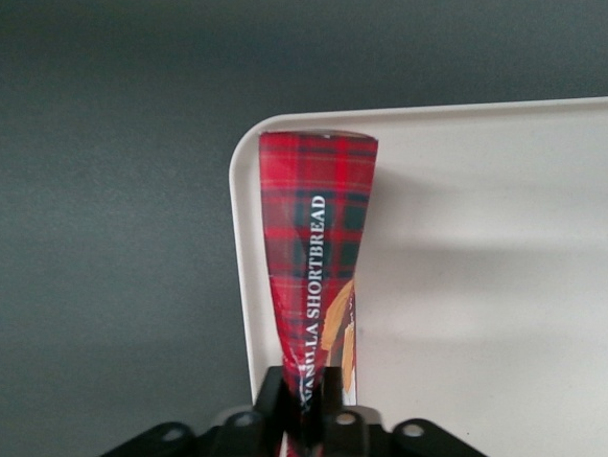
The left/right displacement of the box at (316, 240) relative to the tool tip is 0.3 inches to the right.
